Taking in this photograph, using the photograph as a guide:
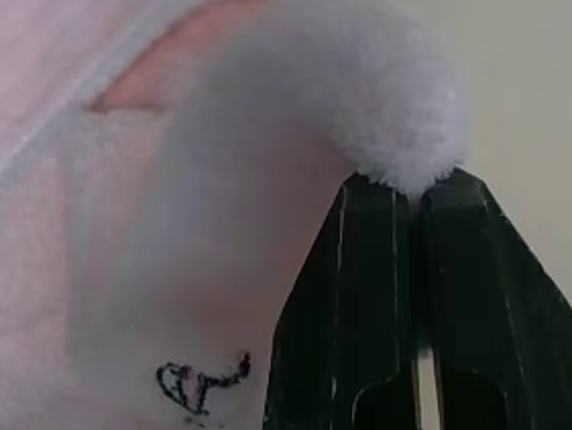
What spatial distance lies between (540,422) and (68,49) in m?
0.16

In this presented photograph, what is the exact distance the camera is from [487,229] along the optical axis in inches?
4.03

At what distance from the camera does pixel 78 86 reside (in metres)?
0.19

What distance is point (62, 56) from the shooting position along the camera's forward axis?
0.20 meters

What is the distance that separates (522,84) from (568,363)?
0.16 metres

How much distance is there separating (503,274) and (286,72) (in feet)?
0.18

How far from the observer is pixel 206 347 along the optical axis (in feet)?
0.59

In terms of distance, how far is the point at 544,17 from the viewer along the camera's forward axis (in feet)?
0.78

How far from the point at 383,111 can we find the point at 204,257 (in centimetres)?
6.9

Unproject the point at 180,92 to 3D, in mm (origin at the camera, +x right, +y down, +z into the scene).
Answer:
(-26, -30, 195)

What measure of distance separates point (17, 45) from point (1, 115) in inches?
0.76

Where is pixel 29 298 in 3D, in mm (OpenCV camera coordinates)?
(-59, 19, 189)

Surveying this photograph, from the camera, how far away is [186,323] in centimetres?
18.1

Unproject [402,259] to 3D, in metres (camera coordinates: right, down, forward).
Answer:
(0.015, 0.005, 0.101)

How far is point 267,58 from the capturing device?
137 millimetres

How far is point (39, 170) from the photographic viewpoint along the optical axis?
192mm

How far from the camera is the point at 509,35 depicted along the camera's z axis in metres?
0.23
